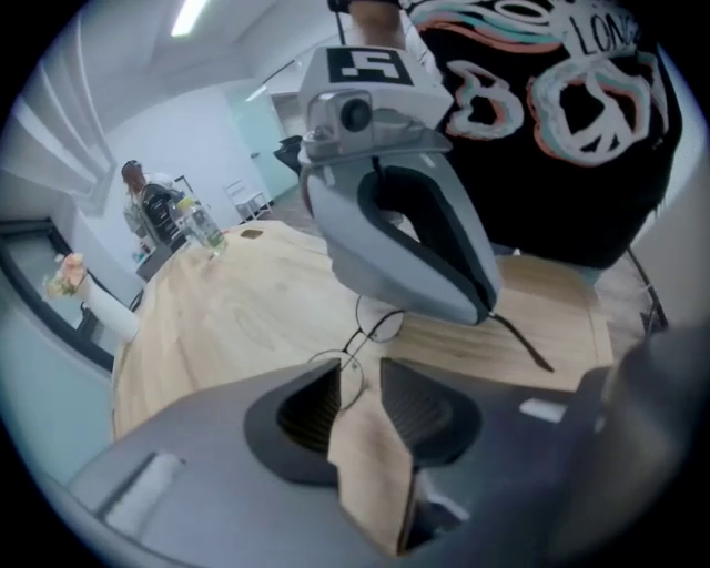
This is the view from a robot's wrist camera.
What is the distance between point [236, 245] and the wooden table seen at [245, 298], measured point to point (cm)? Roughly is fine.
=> 25 cm.
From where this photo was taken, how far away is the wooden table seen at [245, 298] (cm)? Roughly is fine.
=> 24 cm.
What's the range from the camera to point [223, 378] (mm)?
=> 155 mm.
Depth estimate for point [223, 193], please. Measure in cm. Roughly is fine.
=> 229 cm.
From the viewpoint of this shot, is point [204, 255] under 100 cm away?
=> Yes.
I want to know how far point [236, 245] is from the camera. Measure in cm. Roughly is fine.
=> 40 cm.
